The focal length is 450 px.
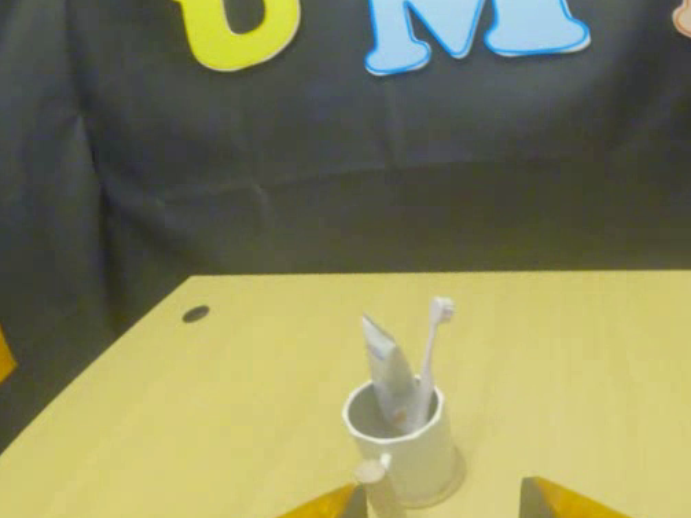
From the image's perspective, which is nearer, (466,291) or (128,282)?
(466,291)

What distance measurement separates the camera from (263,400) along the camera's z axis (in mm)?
489

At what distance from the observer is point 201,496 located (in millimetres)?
357

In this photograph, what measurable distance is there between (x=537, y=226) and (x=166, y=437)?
0.611 meters

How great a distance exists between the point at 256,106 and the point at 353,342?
594mm

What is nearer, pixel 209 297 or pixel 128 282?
pixel 209 297

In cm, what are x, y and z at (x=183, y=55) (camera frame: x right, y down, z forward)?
(-39.2, -54.8, 91.9)

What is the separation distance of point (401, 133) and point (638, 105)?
37.3 centimetres

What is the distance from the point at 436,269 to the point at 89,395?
632 millimetres

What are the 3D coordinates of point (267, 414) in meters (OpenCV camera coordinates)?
(-0.090, 0.187, 0.463)

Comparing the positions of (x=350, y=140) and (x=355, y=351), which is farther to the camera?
(x=350, y=140)

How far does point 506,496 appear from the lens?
0.286m

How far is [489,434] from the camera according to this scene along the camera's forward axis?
0.356 meters

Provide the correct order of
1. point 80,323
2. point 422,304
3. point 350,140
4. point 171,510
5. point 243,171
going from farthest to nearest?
point 80,323, point 243,171, point 350,140, point 422,304, point 171,510

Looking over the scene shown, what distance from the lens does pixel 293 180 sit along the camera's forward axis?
895 mm

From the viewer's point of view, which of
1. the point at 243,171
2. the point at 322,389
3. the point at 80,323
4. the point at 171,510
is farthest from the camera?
the point at 80,323

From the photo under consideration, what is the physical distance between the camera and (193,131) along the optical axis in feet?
3.252

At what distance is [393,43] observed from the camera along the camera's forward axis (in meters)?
0.663

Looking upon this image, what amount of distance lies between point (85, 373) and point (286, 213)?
0.532 metres

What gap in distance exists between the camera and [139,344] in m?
0.740

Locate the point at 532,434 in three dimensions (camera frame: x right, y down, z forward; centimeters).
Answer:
(16.1, 17.1, 34.2)

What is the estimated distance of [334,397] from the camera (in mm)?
468

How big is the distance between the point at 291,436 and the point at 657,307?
0.469 m
